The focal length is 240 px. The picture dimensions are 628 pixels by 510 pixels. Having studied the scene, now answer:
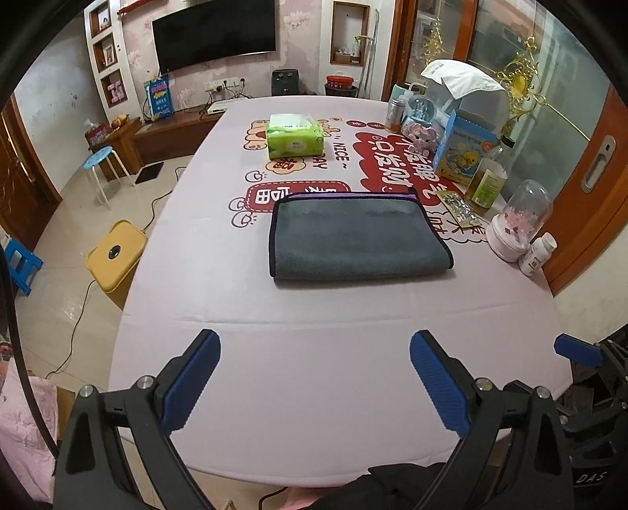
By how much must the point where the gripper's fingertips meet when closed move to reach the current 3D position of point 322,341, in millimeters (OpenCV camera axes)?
(12, 67, 183)

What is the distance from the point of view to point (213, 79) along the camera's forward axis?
159.7 cm

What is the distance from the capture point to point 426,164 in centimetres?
56.8

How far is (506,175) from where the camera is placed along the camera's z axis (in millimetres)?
371

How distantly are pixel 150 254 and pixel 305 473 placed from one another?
1.443 ft

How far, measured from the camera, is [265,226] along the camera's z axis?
423mm

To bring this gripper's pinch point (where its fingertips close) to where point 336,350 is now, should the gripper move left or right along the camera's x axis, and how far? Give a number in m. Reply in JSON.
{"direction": "right", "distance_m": 0.032}

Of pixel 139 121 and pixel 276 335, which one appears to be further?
pixel 139 121

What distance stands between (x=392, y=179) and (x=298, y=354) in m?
0.43

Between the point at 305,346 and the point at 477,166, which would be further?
the point at 477,166

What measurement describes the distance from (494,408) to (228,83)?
250.4 centimetres

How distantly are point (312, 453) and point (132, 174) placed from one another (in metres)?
2.66

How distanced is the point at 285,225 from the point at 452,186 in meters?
0.45

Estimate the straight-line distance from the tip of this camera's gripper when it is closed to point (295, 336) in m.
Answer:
0.20

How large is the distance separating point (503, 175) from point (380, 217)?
309 mm

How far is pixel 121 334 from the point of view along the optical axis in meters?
0.30

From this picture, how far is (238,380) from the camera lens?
27.9 cm

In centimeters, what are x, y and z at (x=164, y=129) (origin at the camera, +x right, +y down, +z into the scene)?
(-133.3, -122.4, 161.3)

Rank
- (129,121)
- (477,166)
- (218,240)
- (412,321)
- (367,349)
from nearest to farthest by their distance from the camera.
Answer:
(367,349), (412,321), (218,240), (477,166), (129,121)

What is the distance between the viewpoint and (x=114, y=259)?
2.377 feet

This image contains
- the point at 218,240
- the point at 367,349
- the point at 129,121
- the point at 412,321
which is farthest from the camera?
the point at 129,121

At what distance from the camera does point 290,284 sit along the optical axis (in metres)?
0.36

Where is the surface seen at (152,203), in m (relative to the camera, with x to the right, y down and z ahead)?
(-1.257, -0.487, 1.551)

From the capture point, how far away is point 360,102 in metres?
0.82

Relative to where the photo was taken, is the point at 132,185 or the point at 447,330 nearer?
the point at 447,330

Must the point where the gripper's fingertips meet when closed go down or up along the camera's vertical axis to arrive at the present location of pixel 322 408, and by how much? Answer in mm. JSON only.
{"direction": "down", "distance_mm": 142}

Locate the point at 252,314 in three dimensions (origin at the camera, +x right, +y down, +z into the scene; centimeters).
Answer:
(-8.5, 6.8, 33.2)
